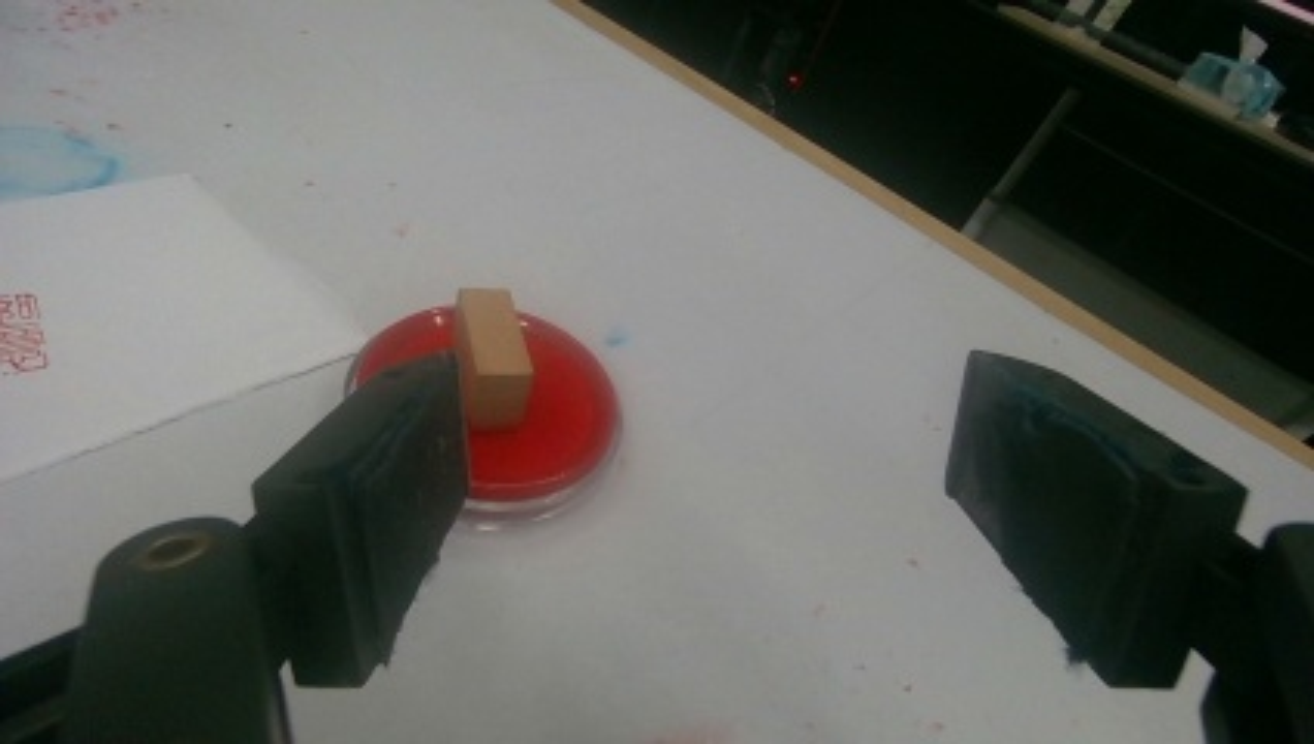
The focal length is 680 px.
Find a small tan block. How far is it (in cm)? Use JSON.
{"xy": [491, 336], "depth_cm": 18.1}
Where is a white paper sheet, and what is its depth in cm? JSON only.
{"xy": [162, 317], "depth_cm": 19.8}
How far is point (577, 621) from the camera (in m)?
0.17
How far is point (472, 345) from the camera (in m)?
0.18
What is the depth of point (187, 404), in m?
0.18
